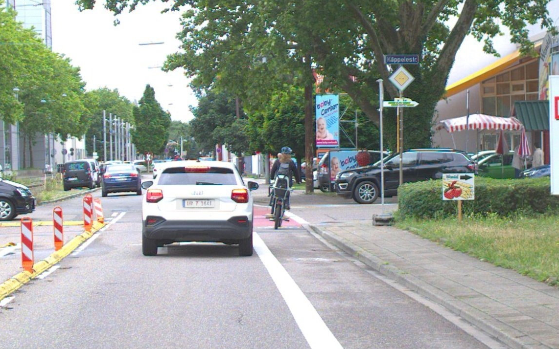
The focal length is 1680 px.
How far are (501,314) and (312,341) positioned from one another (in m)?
2.43

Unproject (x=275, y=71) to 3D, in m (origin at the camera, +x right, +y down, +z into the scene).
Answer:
(-0.14, -3.62, 59.44)

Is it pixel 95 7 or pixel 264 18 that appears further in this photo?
pixel 264 18

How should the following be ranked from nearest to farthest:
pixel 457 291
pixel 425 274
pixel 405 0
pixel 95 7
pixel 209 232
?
pixel 457 291
pixel 425 274
pixel 209 232
pixel 405 0
pixel 95 7

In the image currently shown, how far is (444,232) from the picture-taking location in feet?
96.8

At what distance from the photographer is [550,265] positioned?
20434 mm

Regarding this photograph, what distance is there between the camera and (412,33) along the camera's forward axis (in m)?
56.6

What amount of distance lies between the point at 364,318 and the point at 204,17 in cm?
4910

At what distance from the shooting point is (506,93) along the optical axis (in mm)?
76224

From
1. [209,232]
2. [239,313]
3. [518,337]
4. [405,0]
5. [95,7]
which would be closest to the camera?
[518,337]

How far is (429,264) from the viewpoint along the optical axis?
23.2 meters

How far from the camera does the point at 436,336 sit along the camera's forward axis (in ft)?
47.5

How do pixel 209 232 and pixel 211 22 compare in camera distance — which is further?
pixel 211 22

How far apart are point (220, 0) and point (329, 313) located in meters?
39.1

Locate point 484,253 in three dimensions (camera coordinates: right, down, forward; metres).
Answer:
(2.91, 1.12, 23.88)

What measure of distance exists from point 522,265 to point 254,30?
39223 millimetres

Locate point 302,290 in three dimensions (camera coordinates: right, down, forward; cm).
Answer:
(27, 134, 1945)

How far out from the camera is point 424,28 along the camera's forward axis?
56.6 meters

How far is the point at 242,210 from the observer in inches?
1022

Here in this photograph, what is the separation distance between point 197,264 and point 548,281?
7.26 metres

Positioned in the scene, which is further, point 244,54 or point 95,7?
point 244,54

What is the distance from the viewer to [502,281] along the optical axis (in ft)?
64.1

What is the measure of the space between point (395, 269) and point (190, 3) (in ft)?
123
